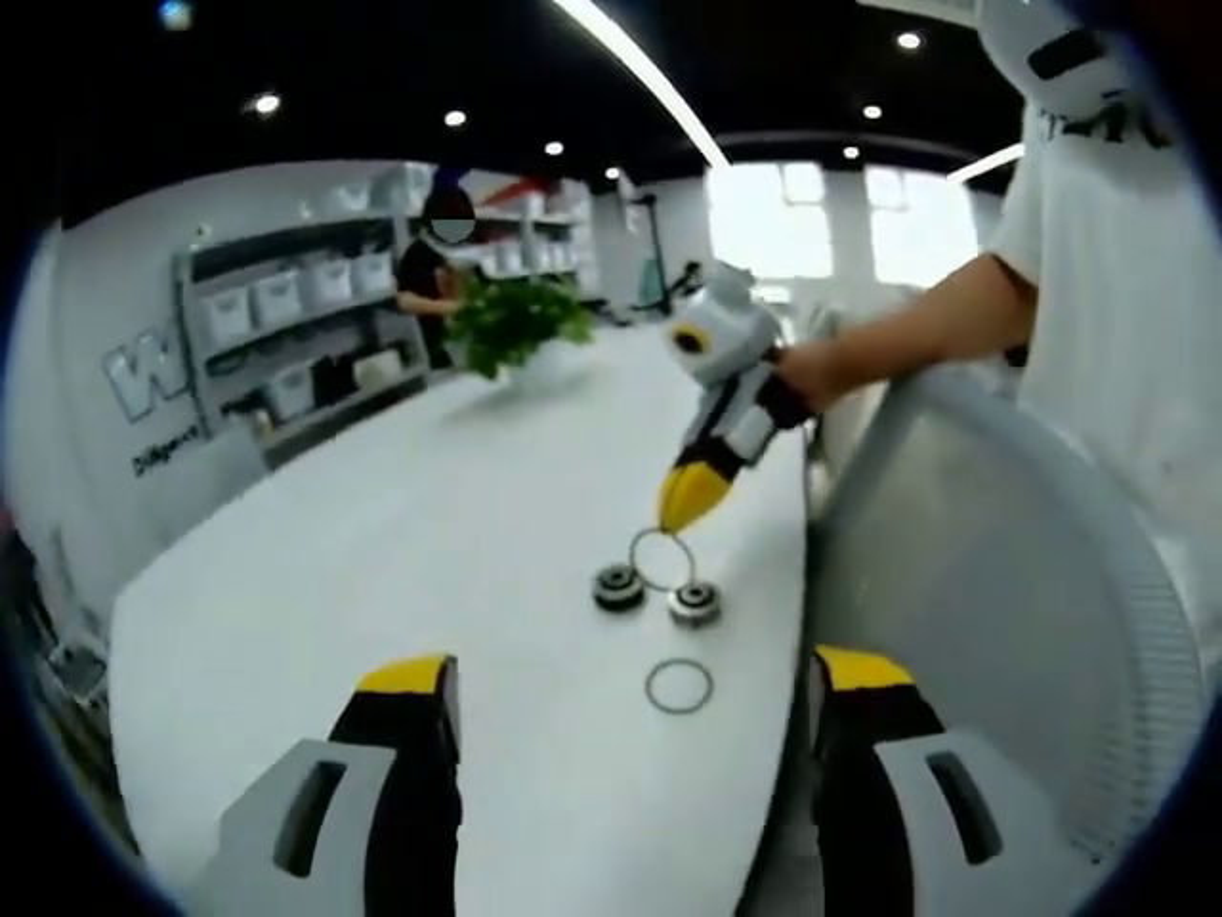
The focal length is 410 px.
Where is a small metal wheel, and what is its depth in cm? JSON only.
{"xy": [617, 583], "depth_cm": 31.6}
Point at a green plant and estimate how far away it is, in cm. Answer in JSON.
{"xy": [506, 319], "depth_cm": 81.3}
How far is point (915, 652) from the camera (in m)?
0.172
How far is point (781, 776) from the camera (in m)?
0.178
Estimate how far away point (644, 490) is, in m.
0.485
